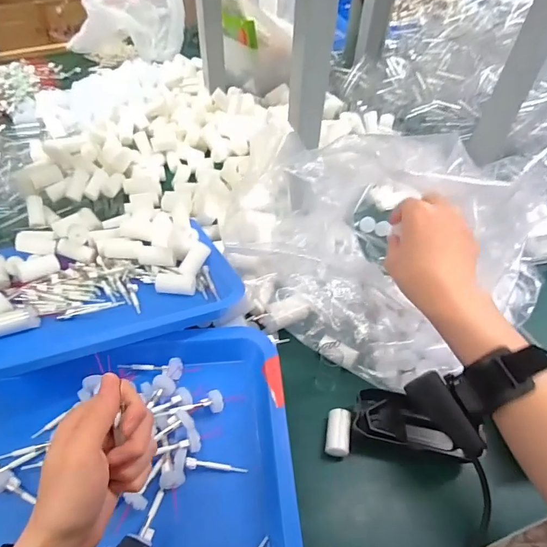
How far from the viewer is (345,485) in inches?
13.40

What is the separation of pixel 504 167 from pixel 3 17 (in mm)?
2240

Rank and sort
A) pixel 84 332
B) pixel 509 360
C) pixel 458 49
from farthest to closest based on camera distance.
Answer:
1. pixel 458 49
2. pixel 84 332
3. pixel 509 360

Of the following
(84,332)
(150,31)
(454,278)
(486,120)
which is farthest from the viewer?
(150,31)

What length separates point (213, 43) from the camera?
0.728m

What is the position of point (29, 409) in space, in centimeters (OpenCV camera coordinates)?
(-25.3, 14.1, 38.0)

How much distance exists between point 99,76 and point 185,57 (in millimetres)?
195

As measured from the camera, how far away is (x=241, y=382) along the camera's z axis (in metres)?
0.373

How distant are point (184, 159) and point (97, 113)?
203 millimetres

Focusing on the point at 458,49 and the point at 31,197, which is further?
the point at 458,49

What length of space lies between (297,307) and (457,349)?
16.6 centimetres

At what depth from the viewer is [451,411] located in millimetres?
310

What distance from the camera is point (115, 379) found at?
24.7 centimetres

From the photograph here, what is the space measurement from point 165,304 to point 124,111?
0.445m

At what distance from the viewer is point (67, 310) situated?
0.398 meters

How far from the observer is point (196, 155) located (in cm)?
67.8

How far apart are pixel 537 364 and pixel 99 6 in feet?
2.952

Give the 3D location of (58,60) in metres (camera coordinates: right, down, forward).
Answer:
(-0.457, -0.429, 0.921)

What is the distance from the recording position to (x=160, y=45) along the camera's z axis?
0.890m

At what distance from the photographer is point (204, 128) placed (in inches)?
27.66

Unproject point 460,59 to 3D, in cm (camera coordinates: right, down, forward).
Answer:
(29.7, -32.8, 75.6)

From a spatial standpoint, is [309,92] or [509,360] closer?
[509,360]

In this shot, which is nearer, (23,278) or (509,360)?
(509,360)
